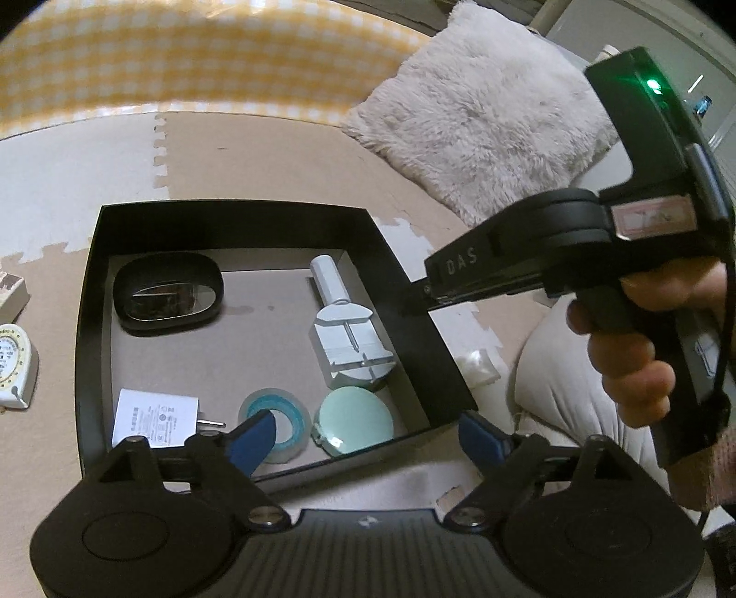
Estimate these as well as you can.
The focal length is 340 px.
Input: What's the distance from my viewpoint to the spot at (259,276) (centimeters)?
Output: 26.0 cm
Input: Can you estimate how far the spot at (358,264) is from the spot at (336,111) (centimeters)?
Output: 42.0 cm
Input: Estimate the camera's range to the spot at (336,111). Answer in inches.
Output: 20.2 in
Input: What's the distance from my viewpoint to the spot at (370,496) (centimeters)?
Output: 20.0 cm
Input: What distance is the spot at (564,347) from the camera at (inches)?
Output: 10.7 in
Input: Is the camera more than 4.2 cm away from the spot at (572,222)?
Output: yep
